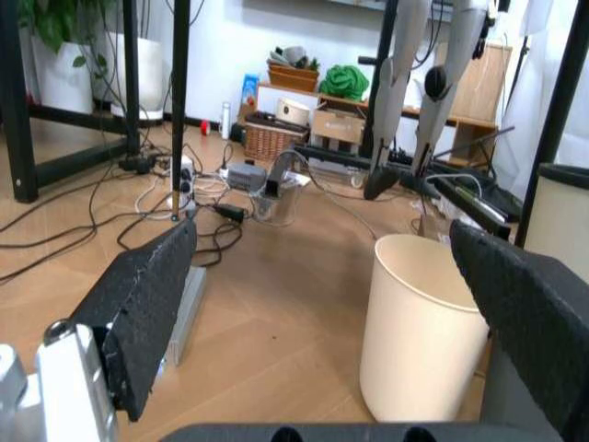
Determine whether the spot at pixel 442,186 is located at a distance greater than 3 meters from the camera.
No.

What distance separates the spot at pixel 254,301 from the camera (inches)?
Around 33.1 inches.

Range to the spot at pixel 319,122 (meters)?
It's 2.043 meters away.

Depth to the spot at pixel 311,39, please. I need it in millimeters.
Approximately 2445 millimeters.

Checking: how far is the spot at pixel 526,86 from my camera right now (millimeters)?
About 1907 millimeters.

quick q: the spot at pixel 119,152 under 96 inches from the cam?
Yes.

